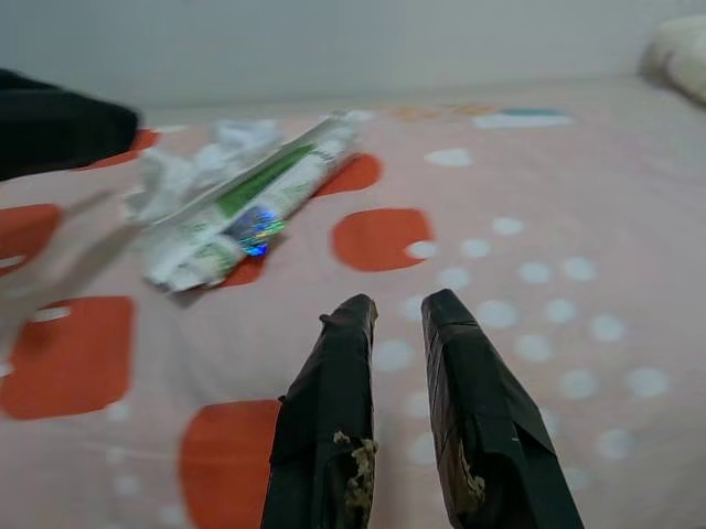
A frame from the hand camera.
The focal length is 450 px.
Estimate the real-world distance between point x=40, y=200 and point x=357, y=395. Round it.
approximately 11in

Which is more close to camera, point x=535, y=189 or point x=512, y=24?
point x=535, y=189

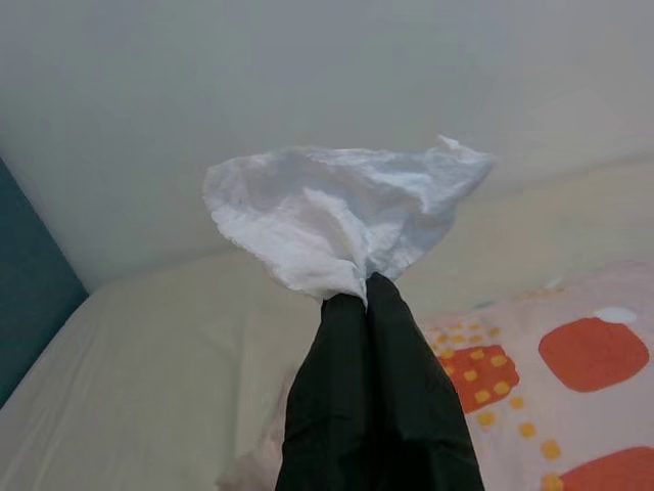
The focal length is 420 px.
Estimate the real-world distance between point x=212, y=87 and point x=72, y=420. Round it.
approximately 24in

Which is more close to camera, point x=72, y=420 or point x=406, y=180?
point x=406, y=180

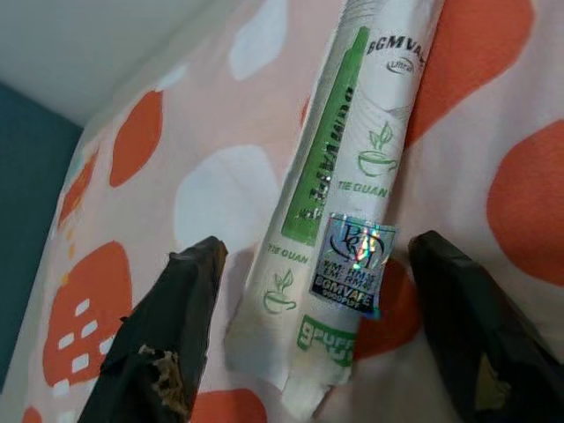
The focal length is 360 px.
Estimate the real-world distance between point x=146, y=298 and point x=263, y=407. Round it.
approximately 2in

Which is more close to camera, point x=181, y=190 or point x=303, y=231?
point x=303, y=231

